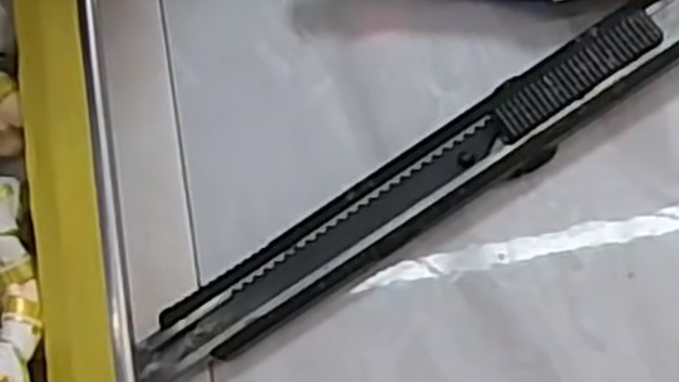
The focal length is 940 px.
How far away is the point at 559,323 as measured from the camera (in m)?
0.184

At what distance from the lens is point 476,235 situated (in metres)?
0.190

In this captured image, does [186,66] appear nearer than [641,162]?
No

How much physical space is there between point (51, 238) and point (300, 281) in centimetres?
4.9

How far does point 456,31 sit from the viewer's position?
0.200 m

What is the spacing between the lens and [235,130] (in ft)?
0.667

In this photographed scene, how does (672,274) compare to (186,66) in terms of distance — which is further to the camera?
(186,66)

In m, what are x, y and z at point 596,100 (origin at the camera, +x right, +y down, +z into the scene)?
(0.050, -0.018, 0.182)

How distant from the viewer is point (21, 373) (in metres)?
0.175

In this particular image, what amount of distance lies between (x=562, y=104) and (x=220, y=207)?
0.073m

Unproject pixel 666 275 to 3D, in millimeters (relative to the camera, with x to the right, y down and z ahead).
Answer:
(64, 17, 182)

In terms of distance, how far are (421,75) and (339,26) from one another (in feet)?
0.069

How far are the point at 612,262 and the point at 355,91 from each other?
0.064 m

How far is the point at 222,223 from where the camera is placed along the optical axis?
19.9cm

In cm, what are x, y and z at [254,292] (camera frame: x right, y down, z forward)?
(-1.7, 2.0, 18.8)

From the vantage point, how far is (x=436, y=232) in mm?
191

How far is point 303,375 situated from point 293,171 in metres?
0.042

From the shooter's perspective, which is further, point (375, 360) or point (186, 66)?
point (186, 66)

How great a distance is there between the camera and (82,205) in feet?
0.597

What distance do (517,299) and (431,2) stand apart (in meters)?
0.066

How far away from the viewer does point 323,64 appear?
0.203 metres
